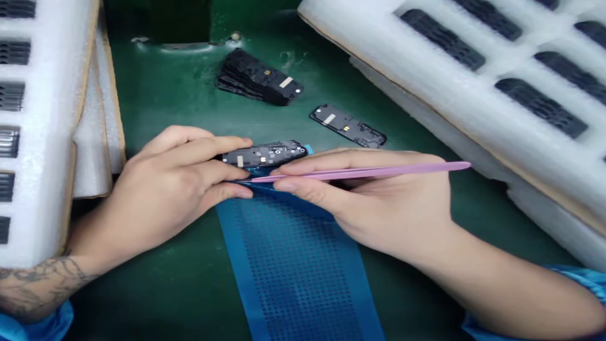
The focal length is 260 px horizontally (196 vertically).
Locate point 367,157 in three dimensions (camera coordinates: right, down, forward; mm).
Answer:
(36, -10, 194)

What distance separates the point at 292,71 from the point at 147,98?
131 millimetres

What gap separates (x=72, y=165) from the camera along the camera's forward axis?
0.129m

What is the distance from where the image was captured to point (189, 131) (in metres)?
0.187

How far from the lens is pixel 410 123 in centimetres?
28.8

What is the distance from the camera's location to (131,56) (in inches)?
7.86

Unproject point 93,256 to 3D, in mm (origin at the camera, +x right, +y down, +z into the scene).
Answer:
(-132, 76, 137)

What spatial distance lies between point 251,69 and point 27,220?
0.213 metres

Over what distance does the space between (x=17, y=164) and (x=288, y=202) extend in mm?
204

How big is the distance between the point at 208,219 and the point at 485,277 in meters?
0.189

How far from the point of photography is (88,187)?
137 millimetres

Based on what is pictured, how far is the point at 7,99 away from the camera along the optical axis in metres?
0.102

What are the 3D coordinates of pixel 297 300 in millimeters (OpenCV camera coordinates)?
(-4, 152, 244)

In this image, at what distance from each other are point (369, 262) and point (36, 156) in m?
0.276

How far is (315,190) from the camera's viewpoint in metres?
0.195

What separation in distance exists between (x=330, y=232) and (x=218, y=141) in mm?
146

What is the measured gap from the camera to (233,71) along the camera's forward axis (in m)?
0.219

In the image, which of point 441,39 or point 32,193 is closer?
point 32,193

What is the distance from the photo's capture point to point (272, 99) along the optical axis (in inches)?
9.43
